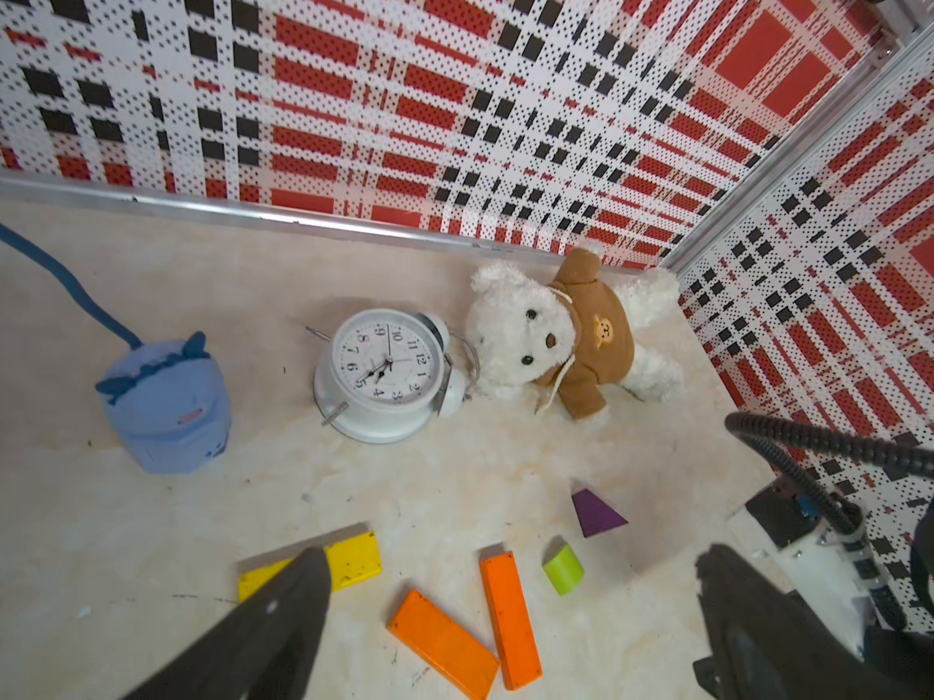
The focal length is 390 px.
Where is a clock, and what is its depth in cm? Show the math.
Pixel: (385, 377)
Edge pixels: (315, 399), (447, 351)
Size in pixels = sqrt((447 - 315)^2 + (399 - 351)^2) = 140 px
Real size: about 12.1 cm
Distance from the camera = focal length * real size / size in pixels = 390 * 12.1 / 140 = 33.7 cm
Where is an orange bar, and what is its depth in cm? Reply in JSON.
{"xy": [435, 637], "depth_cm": 29.6}
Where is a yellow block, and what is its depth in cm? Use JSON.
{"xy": [354, 555], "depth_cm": 29.6}
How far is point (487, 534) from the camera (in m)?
0.366
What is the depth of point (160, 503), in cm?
27.1
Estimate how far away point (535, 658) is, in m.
0.319
